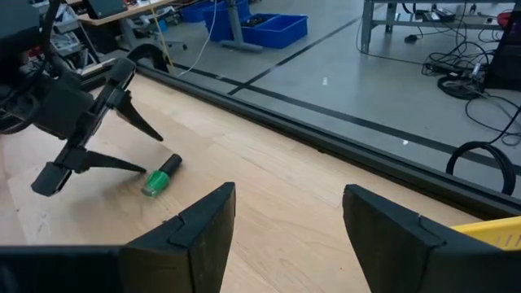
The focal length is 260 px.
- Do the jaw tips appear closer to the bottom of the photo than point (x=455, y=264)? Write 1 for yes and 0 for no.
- 0.
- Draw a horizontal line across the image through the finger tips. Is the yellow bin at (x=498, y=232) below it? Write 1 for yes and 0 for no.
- 1.
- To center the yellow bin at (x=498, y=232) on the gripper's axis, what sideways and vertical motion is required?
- Move 13.9 centimetres to the right and 5.2 centimetres down.
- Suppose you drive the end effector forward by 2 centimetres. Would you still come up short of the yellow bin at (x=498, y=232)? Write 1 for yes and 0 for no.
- 1
